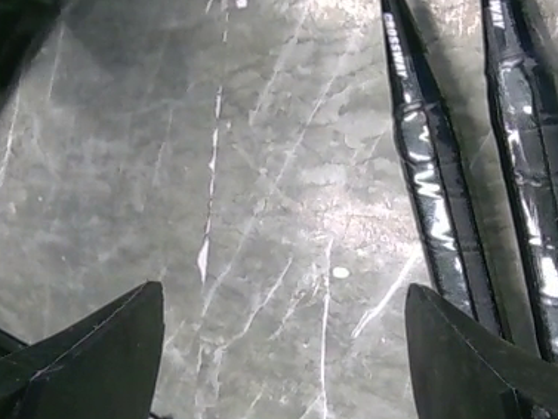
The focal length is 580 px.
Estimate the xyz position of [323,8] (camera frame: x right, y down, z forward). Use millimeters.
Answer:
(21, -92, 268)

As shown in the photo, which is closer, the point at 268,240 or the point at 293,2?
the point at 293,2

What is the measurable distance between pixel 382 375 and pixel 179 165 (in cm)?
15.8

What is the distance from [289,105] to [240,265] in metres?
0.09

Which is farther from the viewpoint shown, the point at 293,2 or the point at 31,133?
the point at 31,133

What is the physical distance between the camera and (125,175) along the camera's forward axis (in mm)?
357

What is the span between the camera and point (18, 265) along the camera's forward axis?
0.43 meters

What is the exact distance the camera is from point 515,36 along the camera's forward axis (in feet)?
0.67

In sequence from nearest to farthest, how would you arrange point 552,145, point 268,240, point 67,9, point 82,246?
point 552,145
point 268,240
point 67,9
point 82,246

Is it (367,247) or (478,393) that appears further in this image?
(367,247)

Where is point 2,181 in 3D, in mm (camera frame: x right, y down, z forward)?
(-201, -20, 429)

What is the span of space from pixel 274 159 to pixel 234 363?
0.12 m

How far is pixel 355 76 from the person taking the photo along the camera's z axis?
0.26 m

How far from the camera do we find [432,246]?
21.8 cm

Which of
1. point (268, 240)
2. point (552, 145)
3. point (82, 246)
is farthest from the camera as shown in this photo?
point (82, 246)

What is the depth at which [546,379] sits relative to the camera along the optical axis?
0.274 feet

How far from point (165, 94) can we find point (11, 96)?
0.476 ft

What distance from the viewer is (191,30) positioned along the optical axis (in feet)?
1.02

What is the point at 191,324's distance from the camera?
34.4 centimetres

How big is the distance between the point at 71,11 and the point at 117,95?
6.3 cm

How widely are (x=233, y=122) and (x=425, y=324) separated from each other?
8.05 inches

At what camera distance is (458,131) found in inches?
9.49

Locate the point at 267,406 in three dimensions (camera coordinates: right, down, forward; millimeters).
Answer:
(-6, 110, 321)
